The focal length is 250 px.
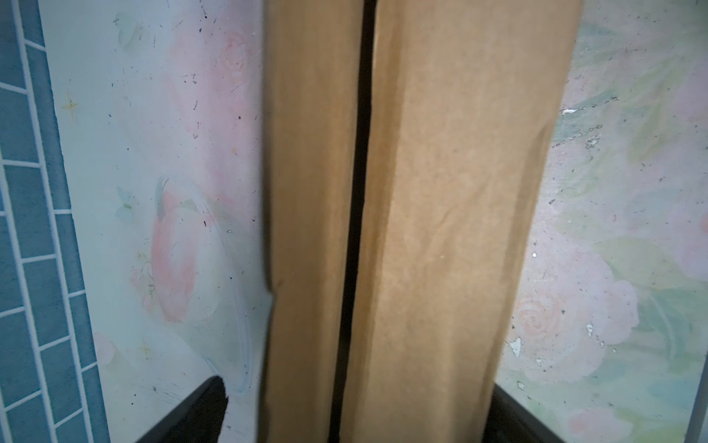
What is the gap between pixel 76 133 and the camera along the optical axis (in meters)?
0.346

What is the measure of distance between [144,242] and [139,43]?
0.738 ft

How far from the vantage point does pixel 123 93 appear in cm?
31.0

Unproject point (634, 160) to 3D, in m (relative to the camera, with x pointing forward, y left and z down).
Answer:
(0.180, -0.210, -0.056)

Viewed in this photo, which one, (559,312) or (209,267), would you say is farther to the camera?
(209,267)

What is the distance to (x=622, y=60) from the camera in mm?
174

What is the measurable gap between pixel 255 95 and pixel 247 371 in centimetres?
30.4

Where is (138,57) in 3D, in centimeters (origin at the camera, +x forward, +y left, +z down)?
(29.5, 24.4, -20.5)

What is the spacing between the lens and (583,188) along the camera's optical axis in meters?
0.191

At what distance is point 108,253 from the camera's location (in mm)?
363

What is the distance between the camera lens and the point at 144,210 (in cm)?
32.9

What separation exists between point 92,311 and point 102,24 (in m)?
0.376

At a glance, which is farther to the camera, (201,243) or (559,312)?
(201,243)

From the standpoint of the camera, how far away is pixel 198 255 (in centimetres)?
31.3

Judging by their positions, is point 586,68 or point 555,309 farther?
point 555,309

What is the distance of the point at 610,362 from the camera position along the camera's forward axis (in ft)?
0.665

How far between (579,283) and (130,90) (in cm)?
51.1

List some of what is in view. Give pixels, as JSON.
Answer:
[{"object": "box", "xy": [441, 230]}]
